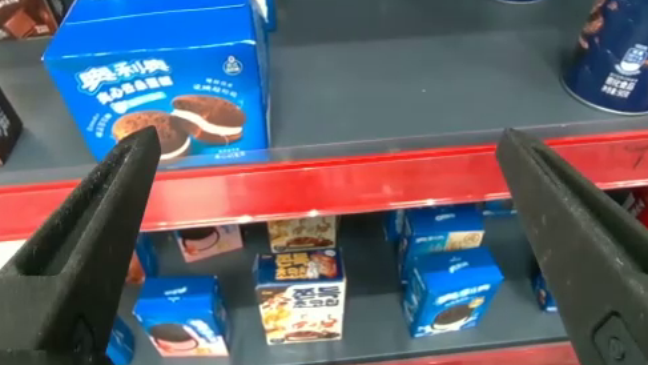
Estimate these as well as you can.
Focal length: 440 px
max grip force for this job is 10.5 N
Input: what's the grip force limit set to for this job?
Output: 10.5 N
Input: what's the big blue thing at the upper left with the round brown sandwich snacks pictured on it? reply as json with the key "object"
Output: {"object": "box of sandwich cookies"}
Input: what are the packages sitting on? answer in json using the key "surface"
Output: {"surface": "dark grey shelves with red front edges"}
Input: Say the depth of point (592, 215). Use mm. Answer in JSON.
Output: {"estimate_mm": 96}
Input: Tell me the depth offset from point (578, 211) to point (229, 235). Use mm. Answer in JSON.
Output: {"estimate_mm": 601}
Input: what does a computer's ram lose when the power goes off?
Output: the data stored in it
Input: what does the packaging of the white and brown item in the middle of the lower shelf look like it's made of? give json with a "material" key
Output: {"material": "cardboard"}
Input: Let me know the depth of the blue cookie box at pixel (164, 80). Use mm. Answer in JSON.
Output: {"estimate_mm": 227}
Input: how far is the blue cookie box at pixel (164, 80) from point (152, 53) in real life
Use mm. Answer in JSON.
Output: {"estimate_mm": 18}
